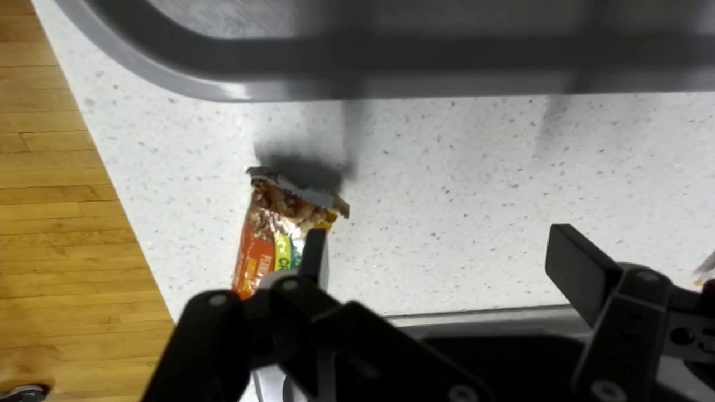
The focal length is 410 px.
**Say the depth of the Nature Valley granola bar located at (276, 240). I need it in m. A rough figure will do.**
The distance from the camera to the Nature Valley granola bar located at (276, 240) is 0.20 meters.

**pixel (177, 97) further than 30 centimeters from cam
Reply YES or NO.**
NO

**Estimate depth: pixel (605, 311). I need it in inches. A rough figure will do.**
Pixel (605, 311) appears at a camera distance of 4 inches.

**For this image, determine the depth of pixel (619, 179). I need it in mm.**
From the lens, pixel (619, 179) is about 226 millimeters away.

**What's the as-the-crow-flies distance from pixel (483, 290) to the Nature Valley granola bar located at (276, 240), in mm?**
The distance of pixel (483, 290) from the Nature Valley granola bar located at (276, 240) is about 151 millimeters.

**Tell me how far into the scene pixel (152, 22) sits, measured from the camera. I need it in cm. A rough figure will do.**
From the lens, pixel (152, 22) is about 15 centimeters away.

